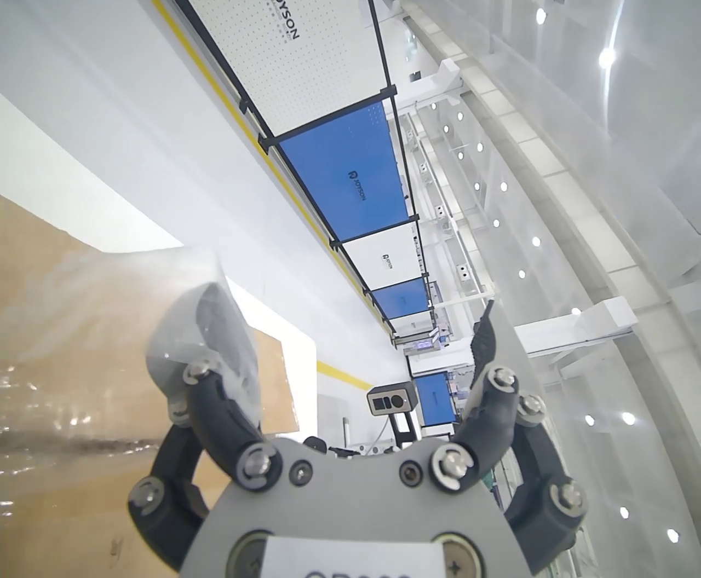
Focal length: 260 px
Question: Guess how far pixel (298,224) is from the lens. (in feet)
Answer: ~8.5 feet

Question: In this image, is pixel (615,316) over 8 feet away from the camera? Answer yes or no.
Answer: Yes

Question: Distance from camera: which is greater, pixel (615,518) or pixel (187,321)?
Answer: Pixel (615,518)

